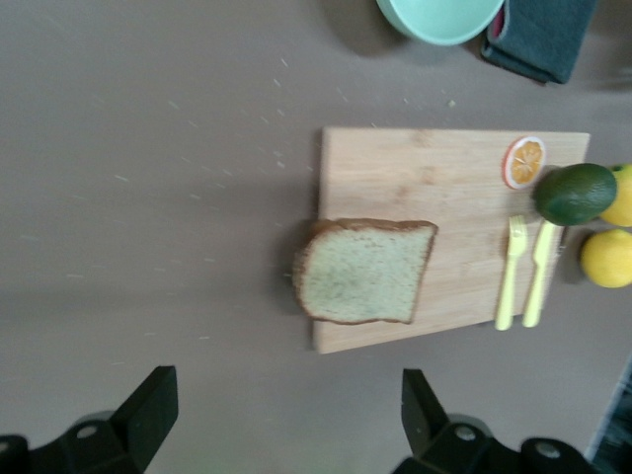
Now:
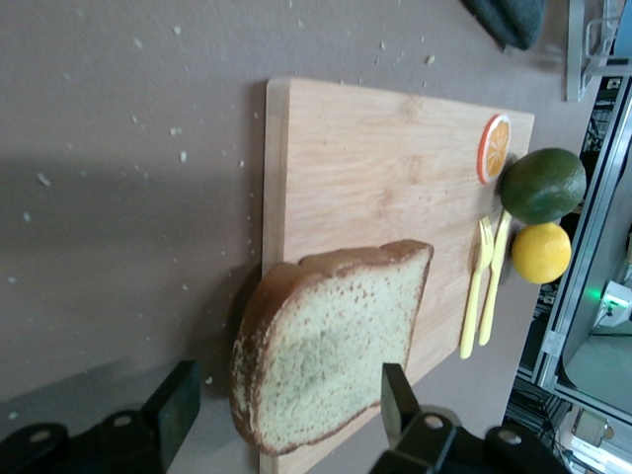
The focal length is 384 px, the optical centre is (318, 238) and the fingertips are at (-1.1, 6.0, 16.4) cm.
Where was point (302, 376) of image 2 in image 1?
[329, 279]
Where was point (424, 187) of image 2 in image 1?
[439, 187]
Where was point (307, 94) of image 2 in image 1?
[340, 134]
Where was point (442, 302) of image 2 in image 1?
[469, 275]
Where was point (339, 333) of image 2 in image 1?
[354, 262]
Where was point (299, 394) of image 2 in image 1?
[327, 289]
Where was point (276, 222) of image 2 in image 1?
[323, 198]
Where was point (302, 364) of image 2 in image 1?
[329, 273]
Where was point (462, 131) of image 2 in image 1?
[480, 150]
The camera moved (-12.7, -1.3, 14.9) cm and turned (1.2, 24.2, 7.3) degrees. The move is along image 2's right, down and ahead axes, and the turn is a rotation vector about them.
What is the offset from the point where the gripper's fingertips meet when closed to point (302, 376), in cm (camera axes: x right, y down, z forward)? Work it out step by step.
Same point in image 1: (329, 279)
Lens distortion: small
Corrected for the turn = (329, 279) rotated by (-1.2, -24.2, -7.3) degrees = (165, 300)
Shift in x = 165 − 302 = -137 px
Pixels from centre = 165 − 318 = -153 px
Depth = (focal length × move right − pixels from centre × move ahead) ÷ shift = (384 × (-12.7) − (-153) × 14.9) ÷ (-137) = (-4876.8 − (-2279.7)) ÷ (-137) = -2597.1 ÷ (-137) = 19.0 cm
Right of the camera = (x − centre x) × depth ÷ focal length = (302 − 318) × 19.0 ÷ 384 = -0.8 cm
Down from the camera = (y − centre y) × depth ÷ focal length = (376 − 238) × 19.0 ÷ 384 = 6.8 cm
From the fingertips = (right, down, depth) − fingertips = (-0.8, 6.8, 19.0) − (-1.1, 6.0, 16.4) = (0.3, 0.8, 2.6) cm
Between the fingers? no
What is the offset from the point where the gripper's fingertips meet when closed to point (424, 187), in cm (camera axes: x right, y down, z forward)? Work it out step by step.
Same point in image 1: (439, 187)
Lens distortion: small
Corrected for the turn = (439, 187) rotated by (-1.2, -24.2, -7.3) degrees = (267, 193)
Shift in x = 267 − 424 = -157 px
Pixels from centre = 267 − 318 = -51 px
Depth = (focal length × move right − pixels from centre × move ahead) ÷ shift = (384 × (-12.7) − (-51) × 14.9) ÷ (-157) = (-4876.8 − (-759.9)) ÷ (-157) = -4116.9 ÷ (-157) = 26.2 cm
Right of the camera = (x − centre x) × depth ÷ focal length = (424 − 318) × 26.2 ÷ 384 = 7.2 cm
Down from the camera = (y − centre y) × depth ÷ focal length = (187 − 238) × 26.2 ÷ 384 = -3.5 cm
From the fingertips = (right, down, depth) − fingertips = (7.2, -3.5, 26.2) − (-1.1, 6.0, 16.4) = (8.3, -9.5, 9.8) cm
Between the fingers? no
